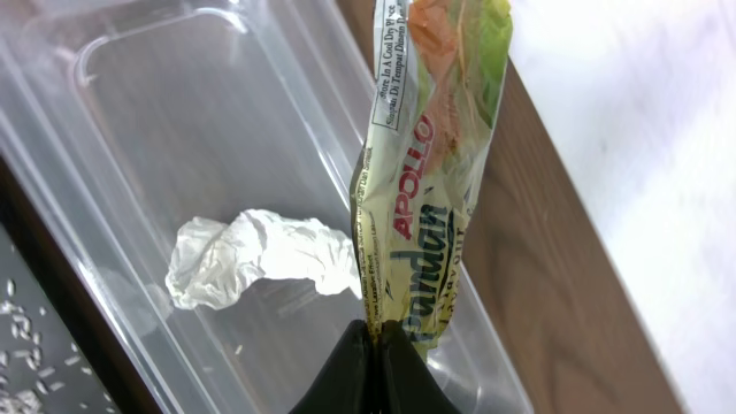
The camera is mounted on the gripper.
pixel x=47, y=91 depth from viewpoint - 21.1 cm
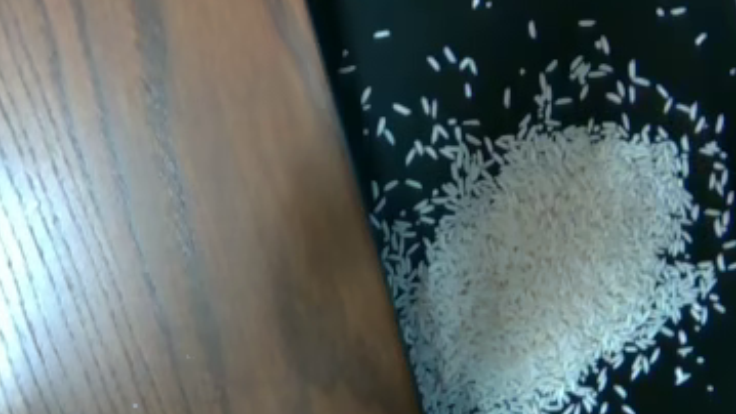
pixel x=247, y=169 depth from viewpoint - 24.6 cm
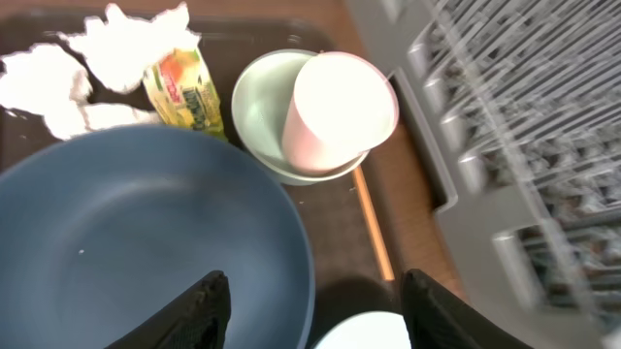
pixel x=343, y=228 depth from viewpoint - 28.1 cm
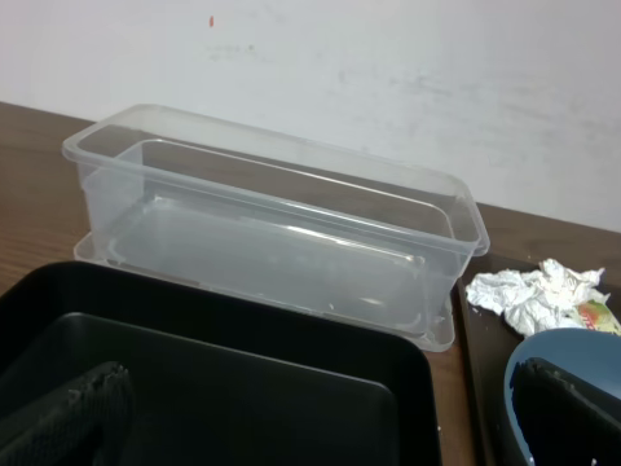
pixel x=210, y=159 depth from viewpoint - 42.7 cm
